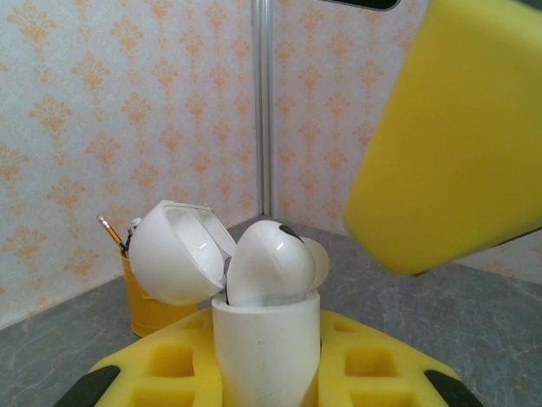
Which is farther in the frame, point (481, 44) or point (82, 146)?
point (82, 146)

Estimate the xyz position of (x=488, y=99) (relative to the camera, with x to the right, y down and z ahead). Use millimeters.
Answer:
(26, -13, 41)

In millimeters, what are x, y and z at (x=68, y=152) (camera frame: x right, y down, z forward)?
(-323, -82, 536)

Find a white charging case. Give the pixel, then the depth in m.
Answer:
(266,343), 0.056 m

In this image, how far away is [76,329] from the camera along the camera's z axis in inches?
18.33

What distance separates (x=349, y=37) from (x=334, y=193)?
0.341 m

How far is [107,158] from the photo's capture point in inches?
23.18

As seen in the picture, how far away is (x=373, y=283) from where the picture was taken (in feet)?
1.871

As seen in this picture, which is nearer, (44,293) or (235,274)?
(235,274)

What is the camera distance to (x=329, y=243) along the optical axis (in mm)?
726

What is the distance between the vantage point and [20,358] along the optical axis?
41.4 centimetres

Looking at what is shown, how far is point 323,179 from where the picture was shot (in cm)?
83.5

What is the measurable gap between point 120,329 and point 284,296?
0.482 m

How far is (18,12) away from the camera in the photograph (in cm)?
45.7

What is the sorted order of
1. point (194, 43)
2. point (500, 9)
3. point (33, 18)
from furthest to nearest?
1. point (194, 43)
2. point (33, 18)
3. point (500, 9)

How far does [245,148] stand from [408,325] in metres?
0.563

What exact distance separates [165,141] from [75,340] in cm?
38.6

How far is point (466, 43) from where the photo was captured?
0.137 feet
